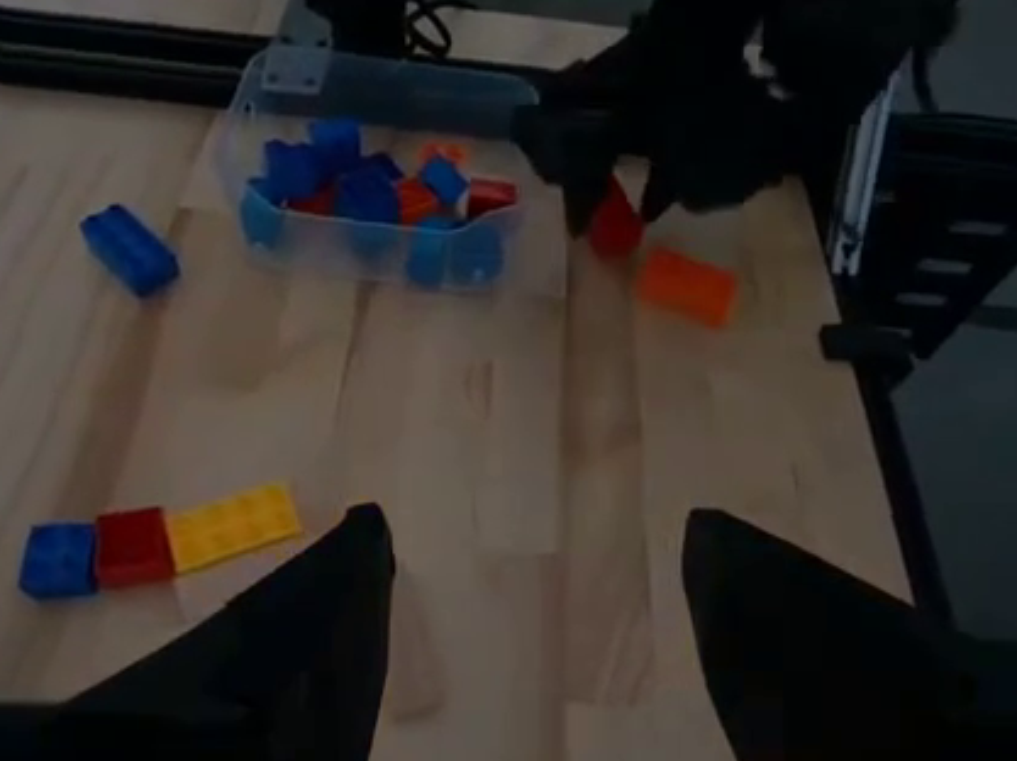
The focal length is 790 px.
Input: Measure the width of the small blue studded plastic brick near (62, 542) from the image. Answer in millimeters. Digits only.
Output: 35
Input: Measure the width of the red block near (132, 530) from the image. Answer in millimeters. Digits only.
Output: 32
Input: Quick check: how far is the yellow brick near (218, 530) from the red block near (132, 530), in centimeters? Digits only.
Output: 4.2
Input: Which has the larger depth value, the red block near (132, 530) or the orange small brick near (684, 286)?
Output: orange small brick
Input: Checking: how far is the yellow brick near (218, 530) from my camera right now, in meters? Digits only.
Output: 0.403
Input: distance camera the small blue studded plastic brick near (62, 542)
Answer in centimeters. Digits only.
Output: 39.0
